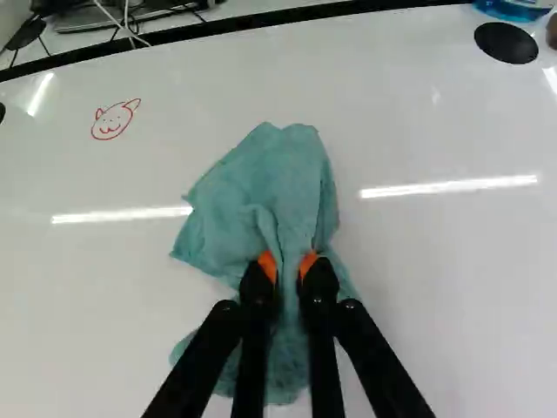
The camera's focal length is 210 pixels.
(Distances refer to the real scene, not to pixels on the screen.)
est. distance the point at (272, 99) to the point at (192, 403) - 0.30 m
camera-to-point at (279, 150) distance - 0.17 m
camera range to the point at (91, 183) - 0.26 m
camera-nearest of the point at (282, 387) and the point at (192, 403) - the point at (192, 403)
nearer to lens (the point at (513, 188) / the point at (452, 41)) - the point at (513, 188)
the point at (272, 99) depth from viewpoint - 0.28 m
